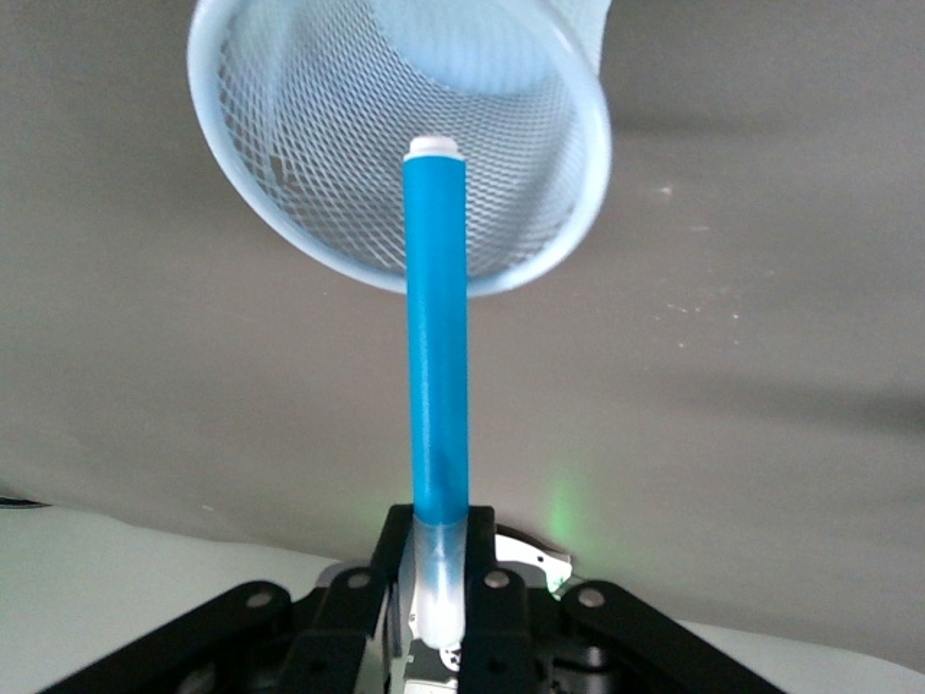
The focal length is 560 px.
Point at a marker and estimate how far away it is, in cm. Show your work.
Location: (437, 333)
Edges: (409, 403), (467, 402)
Apparent size = sqrt((467 - 409)^2 + (403 - 402)^2) = 58 px
Physical size: about 1.4 cm
Distance = focal length * physical size / apparent size = 560 * 1.4 / 58 = 13.5 cm
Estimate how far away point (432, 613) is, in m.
0.156
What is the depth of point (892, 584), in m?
0.511
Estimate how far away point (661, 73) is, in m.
0.192
